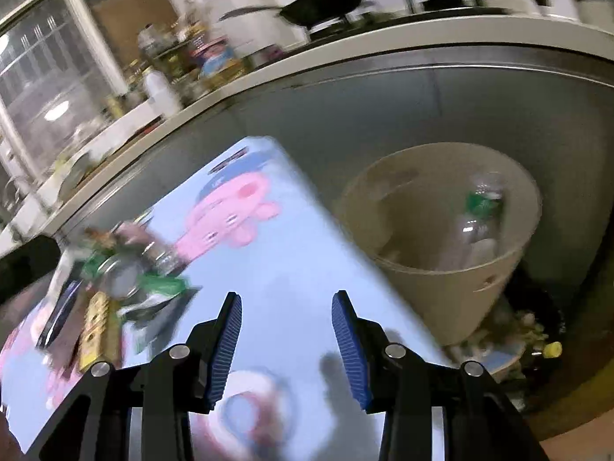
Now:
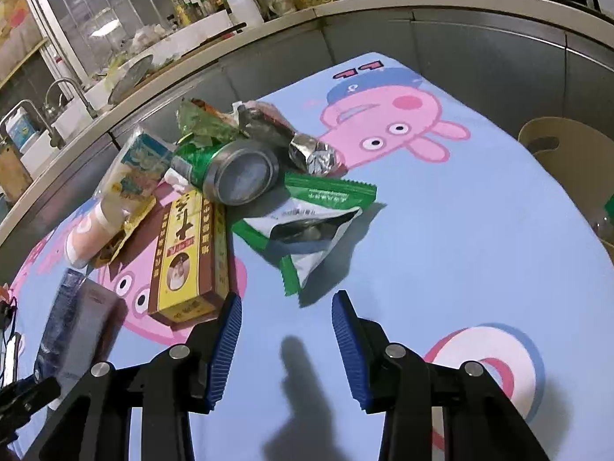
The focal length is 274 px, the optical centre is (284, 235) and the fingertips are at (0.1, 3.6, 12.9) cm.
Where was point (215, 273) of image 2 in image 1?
[109, 345]
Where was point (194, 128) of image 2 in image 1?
[92, 248]
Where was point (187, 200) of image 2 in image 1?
[97, 297]
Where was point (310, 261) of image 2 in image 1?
[145, 335]
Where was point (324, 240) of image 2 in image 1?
[152, 319]
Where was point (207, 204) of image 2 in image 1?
[108, 298]
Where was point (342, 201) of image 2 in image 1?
[169, 291]
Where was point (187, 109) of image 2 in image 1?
[85, 235]
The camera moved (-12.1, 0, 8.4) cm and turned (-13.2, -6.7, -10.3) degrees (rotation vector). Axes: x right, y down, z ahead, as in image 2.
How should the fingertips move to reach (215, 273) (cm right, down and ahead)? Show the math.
In image 1: (109, 345)
Lens distortion: too large to triangulate
Depth ≈ 17.0 cm
Right of the camera = (x - centre x) × depth / focal length = (215 - 284) × 17.0 / 274 = -4.3 cm
Down from the camera = (y - centre y) × depth / focal length = (273 - 235) × 17.0 / 274 = 2.4 cm
Offset = (right, down, depth) - fingertips = (-4.3, 2.4, 17.0) - (0.1, 3.6, 12.9) = (-4.4, -1.2, 4.1) cm
If I closed now, would that point be between the fingertips? no
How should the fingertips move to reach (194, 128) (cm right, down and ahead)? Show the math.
In image 1: (92, 248)
Lens distortion: too large to triangulate
Depth ≈ 20.3 cm
Right of the camera ≈ -7.4 cm
Down from the camera ≈ -8.7 cm
Offset = (right, down, depth) - fingertips = (-7.4, -8.7, 20.3) - (0.1, 3.6, 12.9) = (-7.5, -12.3, 7.4) cm
If I closed now, would that point be between the fingertips? no
